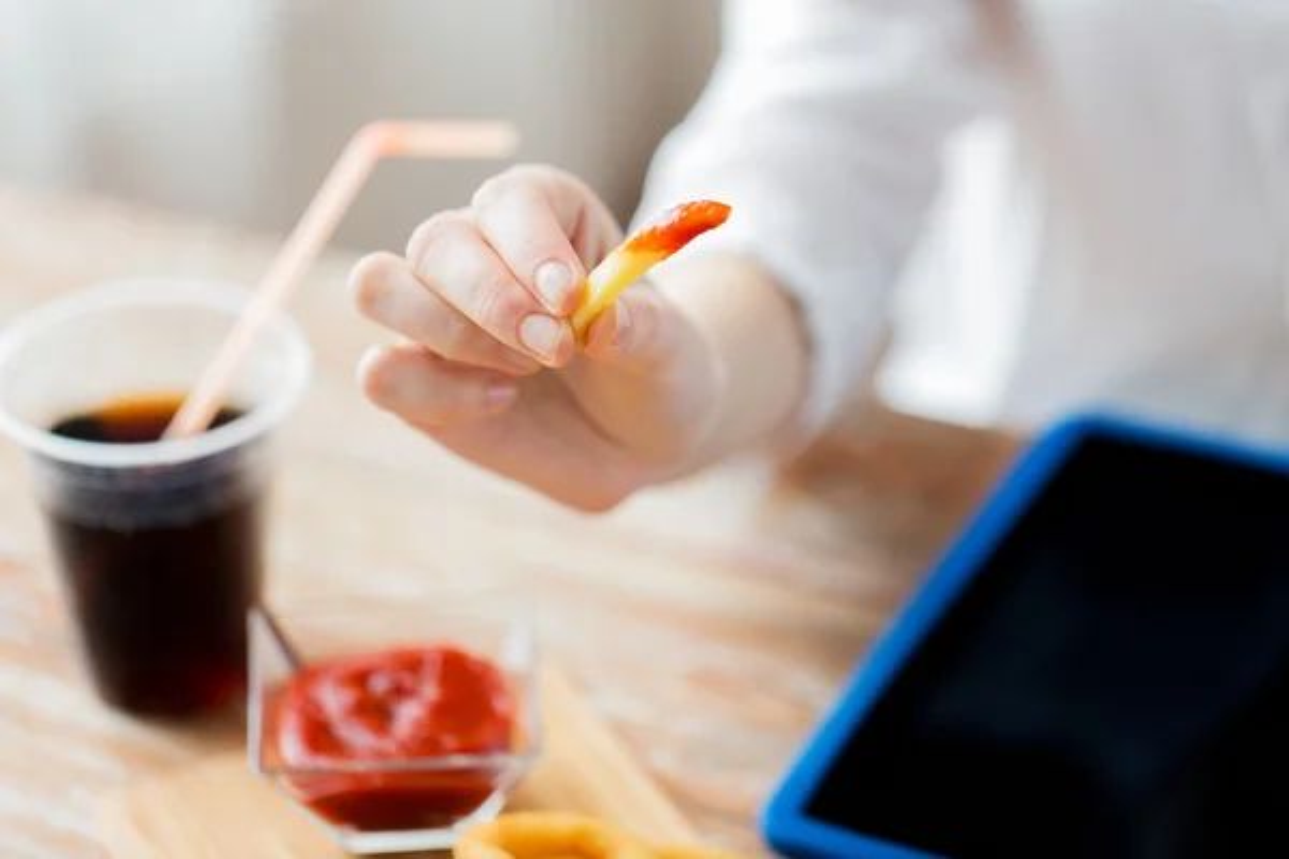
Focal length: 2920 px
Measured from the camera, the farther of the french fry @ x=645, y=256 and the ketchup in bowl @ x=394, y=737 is the ketchup in bowl.
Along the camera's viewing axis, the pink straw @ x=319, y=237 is 79.4 cm out.
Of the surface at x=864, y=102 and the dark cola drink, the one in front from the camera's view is the dark cola drink.
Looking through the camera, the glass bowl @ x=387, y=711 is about 78.1 cm away.
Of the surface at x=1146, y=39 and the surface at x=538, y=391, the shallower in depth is the surface at x=538, y=391.
